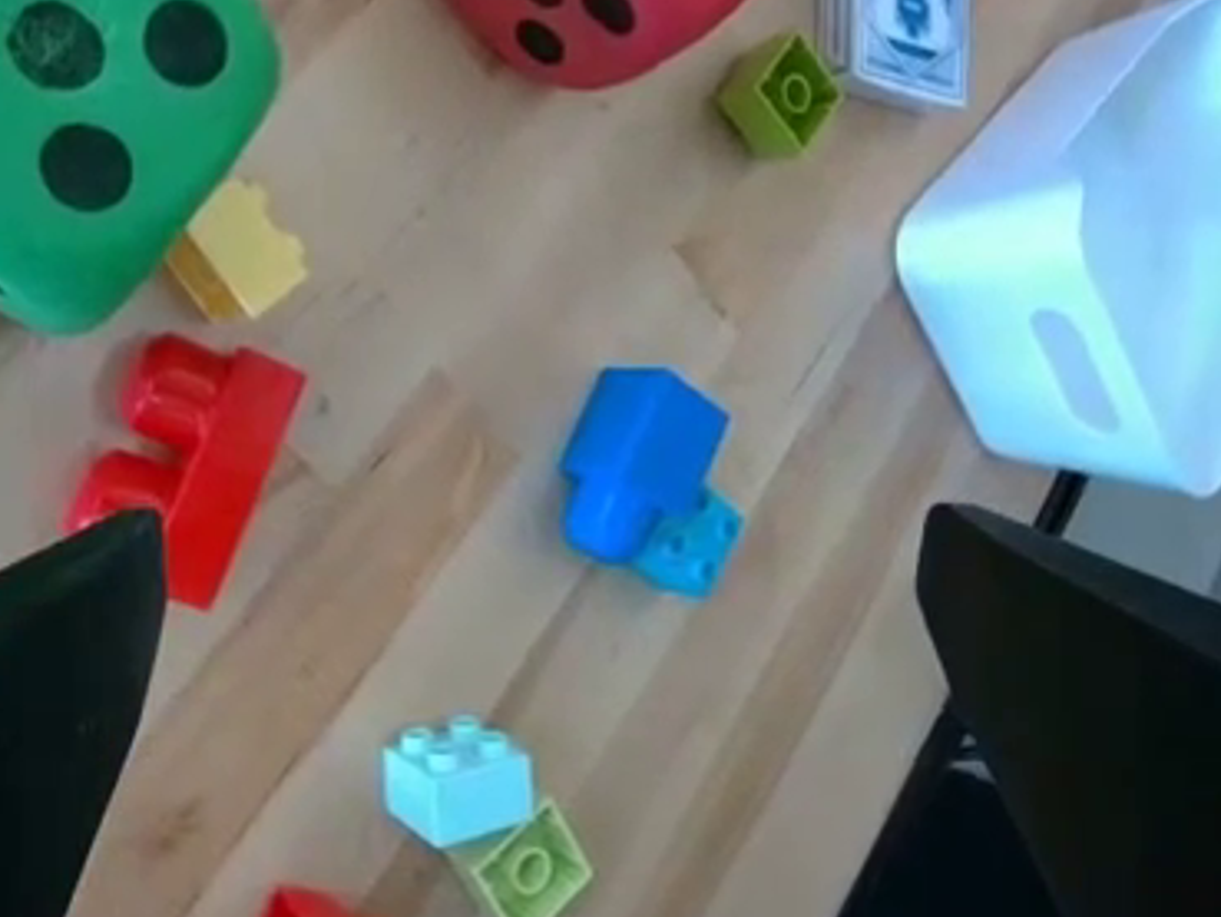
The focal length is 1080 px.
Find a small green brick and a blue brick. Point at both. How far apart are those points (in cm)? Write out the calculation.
Small green brick: at (782, 97), depth ≈ 37.1 cm
Blue brick: at (458, 769), depth ≈ 29.8 cm
Gap in the image plane ≈ 23.4 cm
Depth gap = 37.1 - 29.8 = 7.3 cm
Straight-line distance = sqrt(gap in the image plane^2 + depth gap^2) = sqrt(23.4^2 + 7.3^2) = 24.5 cm
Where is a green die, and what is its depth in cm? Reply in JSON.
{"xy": [8, 74], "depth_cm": 19.4}
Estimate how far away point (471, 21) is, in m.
0.327
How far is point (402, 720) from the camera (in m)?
0.320
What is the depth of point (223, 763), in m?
0.294
